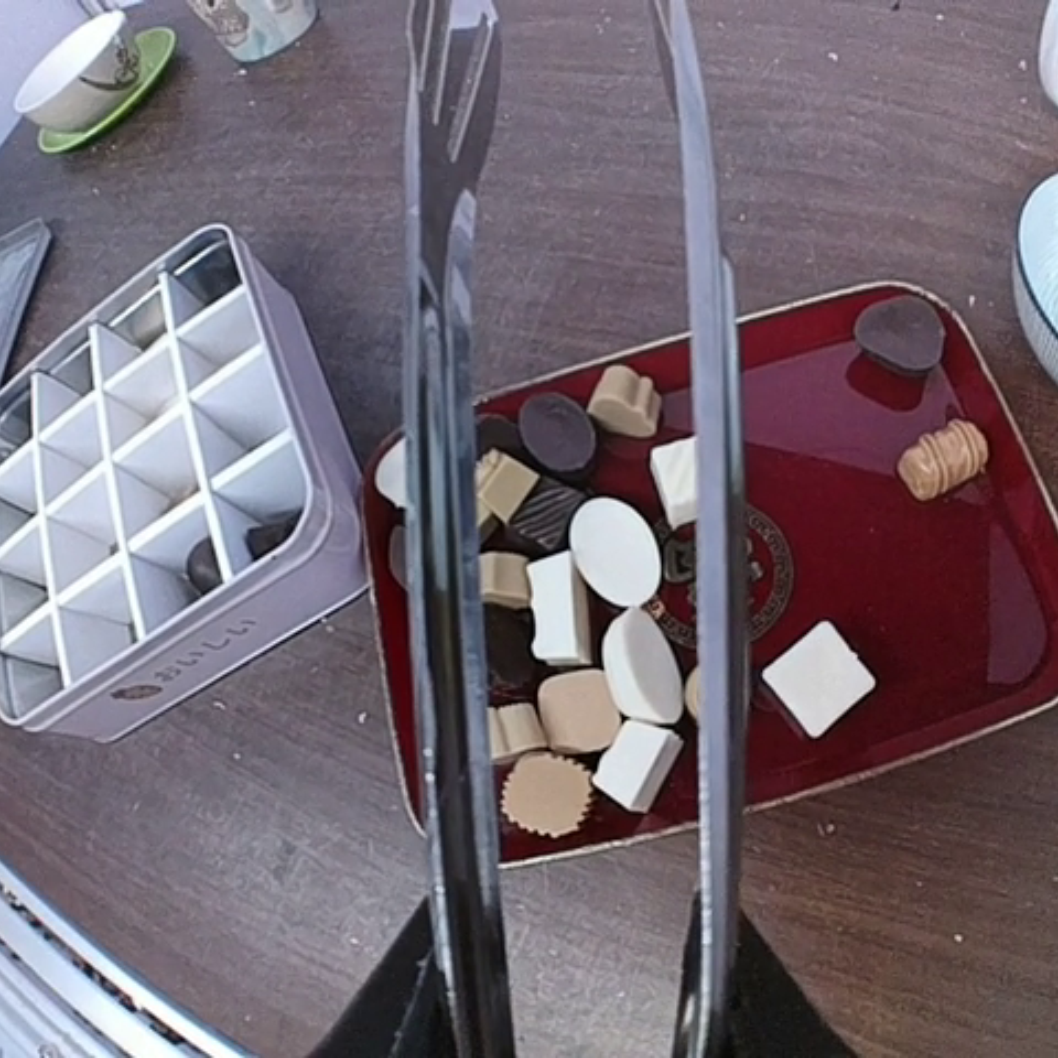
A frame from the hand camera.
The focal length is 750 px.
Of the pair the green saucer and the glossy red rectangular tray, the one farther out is the green saucer.
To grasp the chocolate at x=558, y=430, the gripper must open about 3 centimetres.
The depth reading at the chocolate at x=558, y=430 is 27 centimetres.
